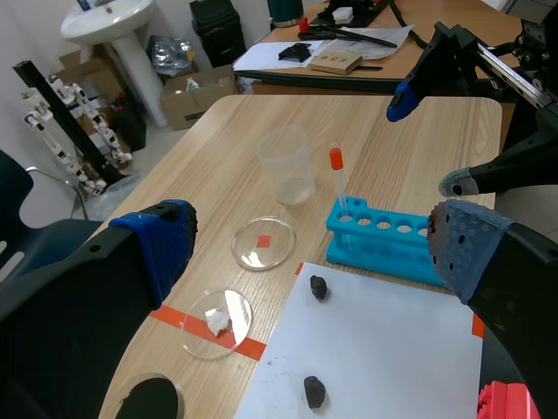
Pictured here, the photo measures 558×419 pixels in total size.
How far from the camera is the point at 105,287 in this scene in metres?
0.078

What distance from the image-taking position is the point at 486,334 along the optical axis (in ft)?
1.114

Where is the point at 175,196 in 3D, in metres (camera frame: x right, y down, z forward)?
(-0.188, -0.033, 0.605)

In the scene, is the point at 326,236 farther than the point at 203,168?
No

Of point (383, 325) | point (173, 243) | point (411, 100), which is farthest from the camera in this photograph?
point (383, 325)

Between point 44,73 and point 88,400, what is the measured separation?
84.32 inches

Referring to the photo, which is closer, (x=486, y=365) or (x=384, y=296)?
(x=486, y=365)

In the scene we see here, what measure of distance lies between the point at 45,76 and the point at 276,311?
1.938m

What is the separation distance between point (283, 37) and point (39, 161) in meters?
1.345

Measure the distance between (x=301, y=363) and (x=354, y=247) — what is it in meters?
0.149

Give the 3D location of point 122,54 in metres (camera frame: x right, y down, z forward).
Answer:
(-0.897, -0.907, 1.911)

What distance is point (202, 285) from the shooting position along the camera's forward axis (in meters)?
0.463

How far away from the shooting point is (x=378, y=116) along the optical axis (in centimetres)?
63.4

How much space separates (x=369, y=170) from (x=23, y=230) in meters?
1.083

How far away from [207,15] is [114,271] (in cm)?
231.5

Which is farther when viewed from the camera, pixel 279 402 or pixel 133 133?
pixel 133 133

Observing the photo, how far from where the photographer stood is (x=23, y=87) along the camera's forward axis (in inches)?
61.89

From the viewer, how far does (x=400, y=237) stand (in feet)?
1.162

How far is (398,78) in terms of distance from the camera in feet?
2.280

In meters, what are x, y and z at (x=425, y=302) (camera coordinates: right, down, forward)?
(0.158, 0.096, 0.376)

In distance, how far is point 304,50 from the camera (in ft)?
2.835

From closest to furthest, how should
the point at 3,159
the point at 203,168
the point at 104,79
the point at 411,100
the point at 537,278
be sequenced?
1. the point at 537,278
2. the point at 411,100
3. the point at 203,168
4. the point at 3,159
5. the point at 104,79

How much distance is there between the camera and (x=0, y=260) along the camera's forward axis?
0.998m
